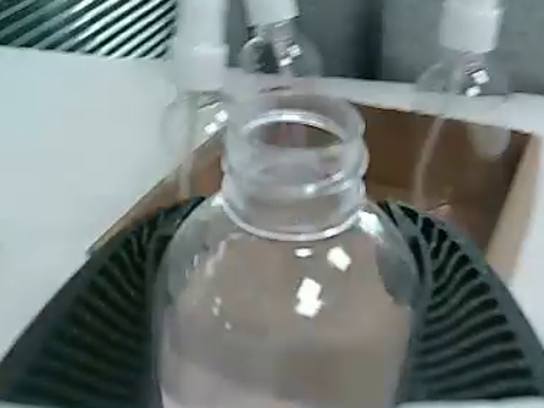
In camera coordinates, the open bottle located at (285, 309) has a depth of 10.8 cm.
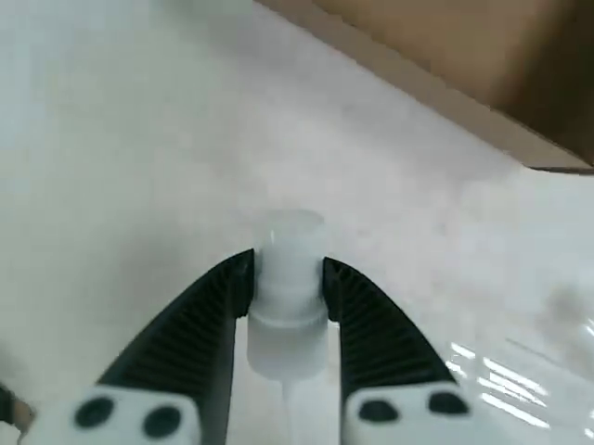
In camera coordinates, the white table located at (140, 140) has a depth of 21.1 cm.
